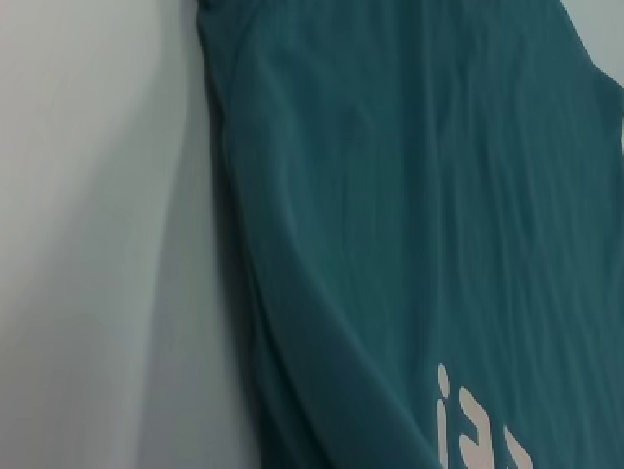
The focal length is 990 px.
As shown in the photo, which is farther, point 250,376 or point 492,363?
point 492,363

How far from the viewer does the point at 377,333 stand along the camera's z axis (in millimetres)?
336

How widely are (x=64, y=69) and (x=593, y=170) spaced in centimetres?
53.9

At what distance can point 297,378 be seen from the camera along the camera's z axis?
0.265 meters

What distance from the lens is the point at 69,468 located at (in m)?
0.207

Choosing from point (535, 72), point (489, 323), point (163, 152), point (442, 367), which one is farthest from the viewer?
point (535, 72)

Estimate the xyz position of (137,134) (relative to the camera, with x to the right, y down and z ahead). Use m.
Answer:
(-0.046, -0.026, 0.261)

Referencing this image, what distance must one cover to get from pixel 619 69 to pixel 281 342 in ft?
2.536

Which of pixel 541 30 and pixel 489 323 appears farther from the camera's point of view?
pixel 541 30

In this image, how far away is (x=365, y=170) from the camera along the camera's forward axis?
1.206 ft

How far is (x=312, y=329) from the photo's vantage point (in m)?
0.269

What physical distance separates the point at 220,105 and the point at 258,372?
8.1 cm

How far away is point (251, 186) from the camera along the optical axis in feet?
0.938

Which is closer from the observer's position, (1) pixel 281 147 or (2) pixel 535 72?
(1) pixel 281 147

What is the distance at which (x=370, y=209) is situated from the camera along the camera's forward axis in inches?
14.25

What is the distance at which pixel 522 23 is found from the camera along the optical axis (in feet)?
2.134

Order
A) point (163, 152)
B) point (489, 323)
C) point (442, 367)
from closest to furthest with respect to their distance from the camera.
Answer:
point (163, 152), point (442, 367), point (489, 323)

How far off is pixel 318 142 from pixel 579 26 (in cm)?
56.9

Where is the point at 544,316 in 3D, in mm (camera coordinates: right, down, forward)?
(120, 42, 509)

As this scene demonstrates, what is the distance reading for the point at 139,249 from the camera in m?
0.247

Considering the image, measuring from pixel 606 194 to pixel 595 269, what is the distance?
109 mm

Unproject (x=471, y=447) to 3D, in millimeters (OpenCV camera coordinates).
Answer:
(61, 82, 382)
